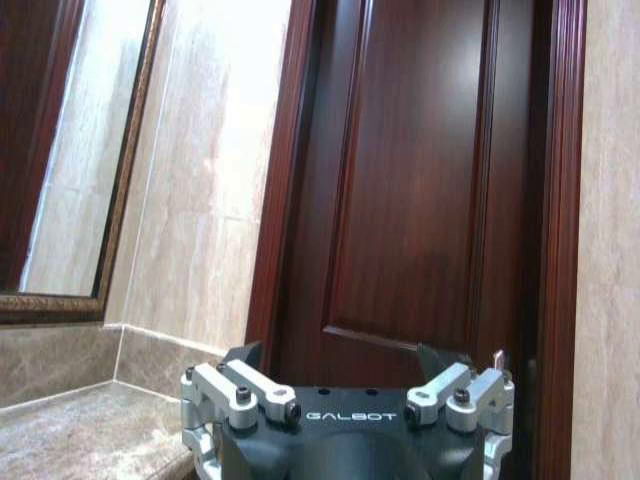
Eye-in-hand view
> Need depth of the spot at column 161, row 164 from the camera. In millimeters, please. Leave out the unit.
1002
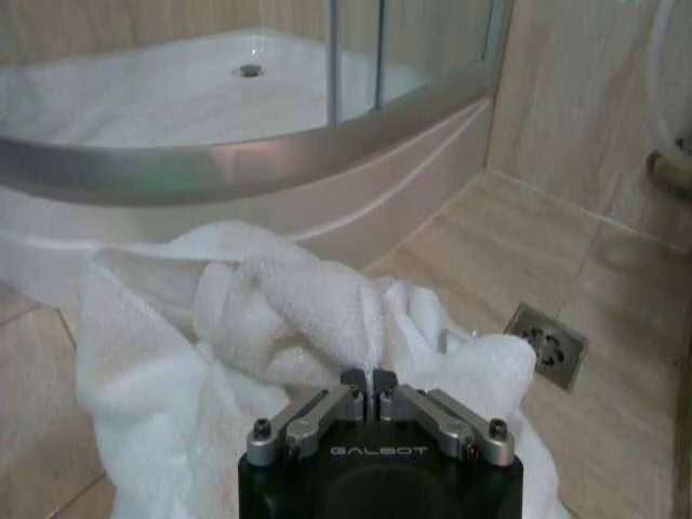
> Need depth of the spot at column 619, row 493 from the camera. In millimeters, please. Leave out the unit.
349
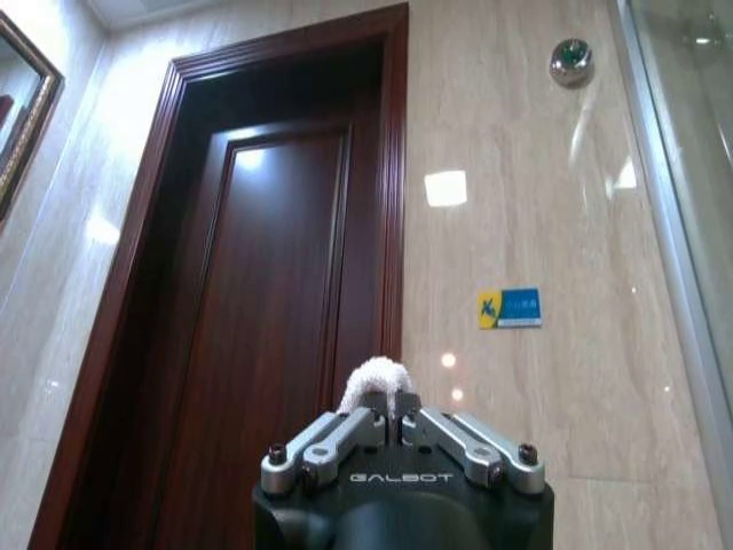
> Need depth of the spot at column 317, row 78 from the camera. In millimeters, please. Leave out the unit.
1141
